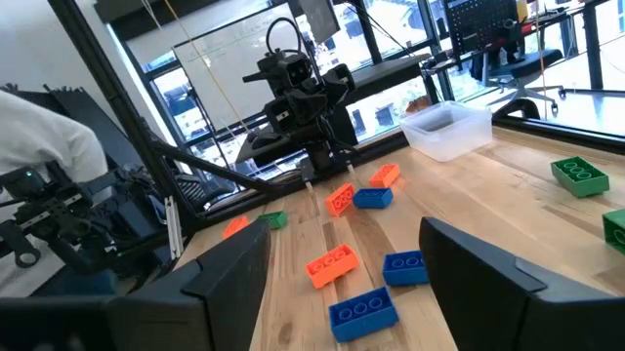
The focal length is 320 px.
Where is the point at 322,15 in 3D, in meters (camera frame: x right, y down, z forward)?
(0.015, -0.622, 1.213)

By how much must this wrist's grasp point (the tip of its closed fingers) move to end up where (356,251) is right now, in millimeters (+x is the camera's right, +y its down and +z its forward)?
(43, 87, 339)

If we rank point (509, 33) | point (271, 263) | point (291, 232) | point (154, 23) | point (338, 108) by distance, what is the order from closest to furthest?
point (271, 263) → point (291, 232) → point (338, 108) → point (509, 33) → point (154, 23)

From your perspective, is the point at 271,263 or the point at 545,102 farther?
the point at 545,102

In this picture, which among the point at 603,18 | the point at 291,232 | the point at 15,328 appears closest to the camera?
the point at 15,328

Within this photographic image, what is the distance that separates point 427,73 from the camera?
2.48m

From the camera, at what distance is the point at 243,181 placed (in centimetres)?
76.1

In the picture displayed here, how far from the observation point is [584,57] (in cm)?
295.8

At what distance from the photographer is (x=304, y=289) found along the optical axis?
0.41 metres

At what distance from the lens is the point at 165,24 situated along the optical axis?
3.43 meters

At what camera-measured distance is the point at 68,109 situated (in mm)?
2703

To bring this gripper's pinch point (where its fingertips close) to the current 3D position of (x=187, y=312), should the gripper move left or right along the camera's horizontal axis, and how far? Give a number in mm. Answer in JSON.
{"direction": "left", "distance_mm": 32}

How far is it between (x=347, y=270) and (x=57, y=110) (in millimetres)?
3167

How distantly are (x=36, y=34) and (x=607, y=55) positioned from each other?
5205mm

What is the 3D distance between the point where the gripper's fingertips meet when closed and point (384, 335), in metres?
0.24

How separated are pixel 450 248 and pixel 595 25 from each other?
3638mm

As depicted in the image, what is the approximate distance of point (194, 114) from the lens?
12.037 ft

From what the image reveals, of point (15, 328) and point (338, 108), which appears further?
point (338, 108)

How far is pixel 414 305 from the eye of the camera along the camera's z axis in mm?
319

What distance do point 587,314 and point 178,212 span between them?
815mm

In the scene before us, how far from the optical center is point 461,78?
3.29m

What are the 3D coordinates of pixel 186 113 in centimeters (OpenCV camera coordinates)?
(-154.2, -73.0, 366.3)

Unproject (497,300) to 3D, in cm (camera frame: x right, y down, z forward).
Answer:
(3.8, 2.7, 6.7)

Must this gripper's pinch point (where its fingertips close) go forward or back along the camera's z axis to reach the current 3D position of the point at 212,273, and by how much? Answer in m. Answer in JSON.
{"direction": "back", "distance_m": 0.042}

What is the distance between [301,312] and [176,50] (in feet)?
11.76

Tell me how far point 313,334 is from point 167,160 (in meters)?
0.60

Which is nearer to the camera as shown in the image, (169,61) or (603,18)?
(603,18)
